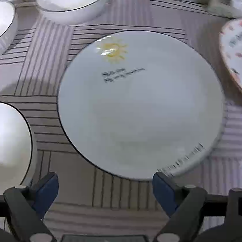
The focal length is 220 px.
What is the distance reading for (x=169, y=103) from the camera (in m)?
0.27

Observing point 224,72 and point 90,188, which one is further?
point 224,72

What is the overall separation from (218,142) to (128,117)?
0.391 ft

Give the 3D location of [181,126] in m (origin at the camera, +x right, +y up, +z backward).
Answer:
(0.072, -0.005, -0.257)

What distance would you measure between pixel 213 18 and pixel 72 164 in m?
0.36

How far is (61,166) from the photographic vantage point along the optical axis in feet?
0.81

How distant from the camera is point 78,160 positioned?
25.3 centimetres

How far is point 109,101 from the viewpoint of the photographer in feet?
0.88

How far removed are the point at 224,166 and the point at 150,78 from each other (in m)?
0.14

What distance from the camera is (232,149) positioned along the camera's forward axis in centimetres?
25.5

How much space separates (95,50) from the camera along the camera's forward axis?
0.28m

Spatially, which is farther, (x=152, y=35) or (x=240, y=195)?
(x=152, y=35)

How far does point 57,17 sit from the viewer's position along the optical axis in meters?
0.32

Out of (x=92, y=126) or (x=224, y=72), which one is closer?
(x=92, y=126)

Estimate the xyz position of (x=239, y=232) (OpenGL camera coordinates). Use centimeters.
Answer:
(4.3, -3.7, -6.2)

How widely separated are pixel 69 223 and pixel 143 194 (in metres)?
0.09

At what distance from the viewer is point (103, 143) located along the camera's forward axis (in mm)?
240

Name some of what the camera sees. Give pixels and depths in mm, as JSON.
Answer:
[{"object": "striped mat", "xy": [124, 208], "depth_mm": 230}, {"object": "sun plate", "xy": [140, 105], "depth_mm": 267}]
